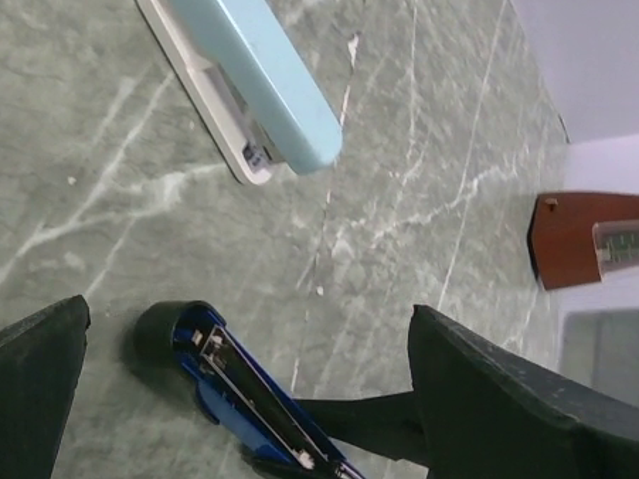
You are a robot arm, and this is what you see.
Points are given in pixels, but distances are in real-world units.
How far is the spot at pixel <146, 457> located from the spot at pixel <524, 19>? 72.7 centimeters.
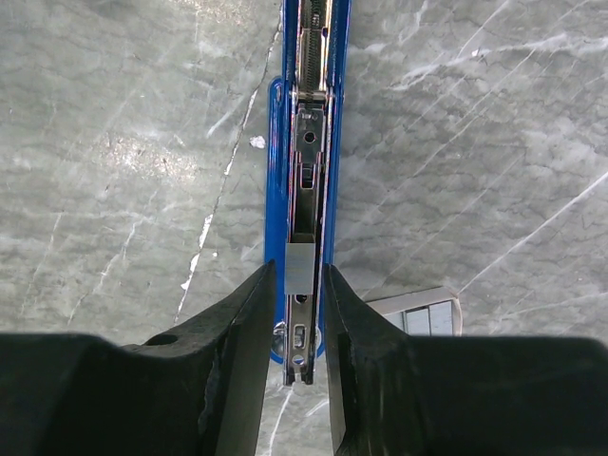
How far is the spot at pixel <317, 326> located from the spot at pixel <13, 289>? 15.5 centimeters.
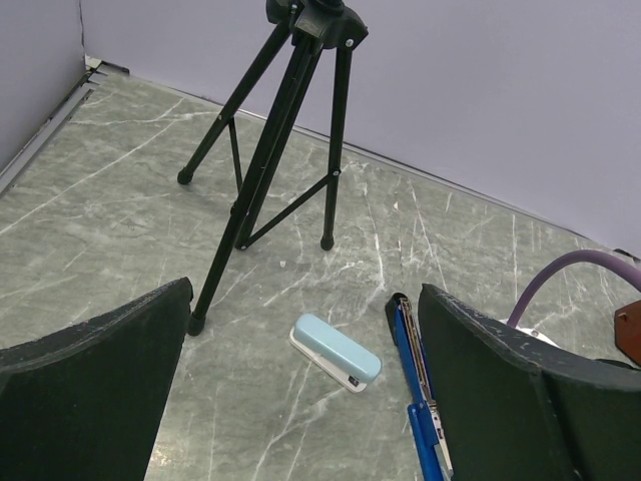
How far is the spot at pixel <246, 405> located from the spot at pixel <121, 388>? 32.7 centimeters.
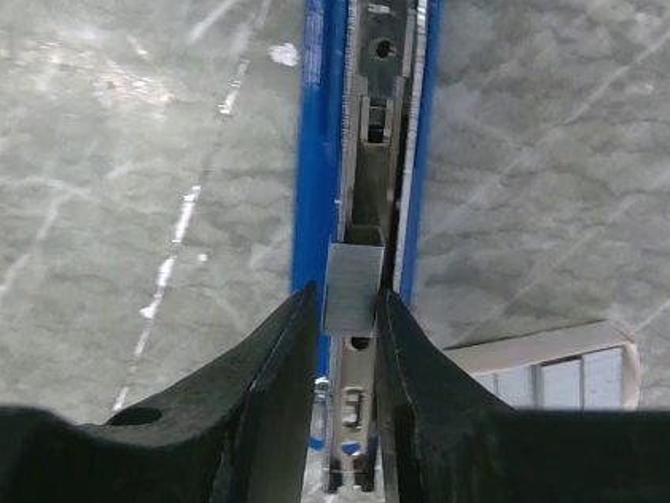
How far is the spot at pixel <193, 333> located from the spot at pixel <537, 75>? 12.2 centimeters.
